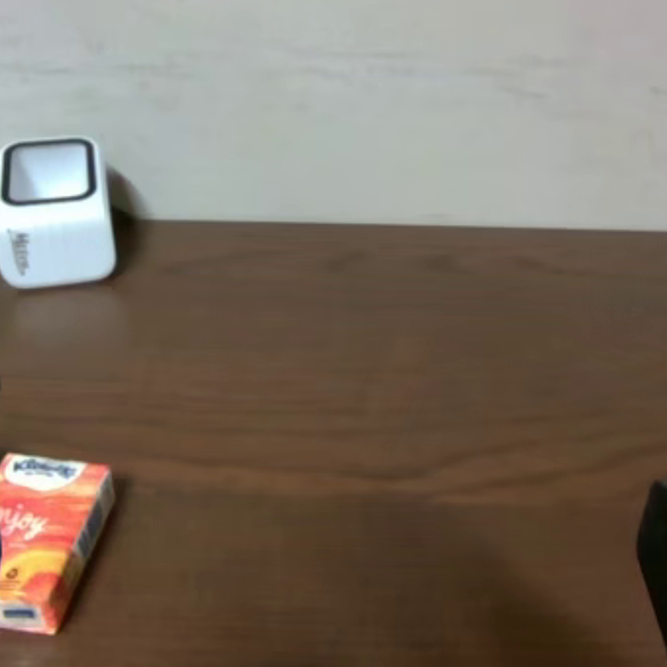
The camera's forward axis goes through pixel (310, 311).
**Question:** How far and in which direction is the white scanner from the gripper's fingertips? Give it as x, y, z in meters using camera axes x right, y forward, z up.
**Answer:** (-0.196, 0.387, 0.115)

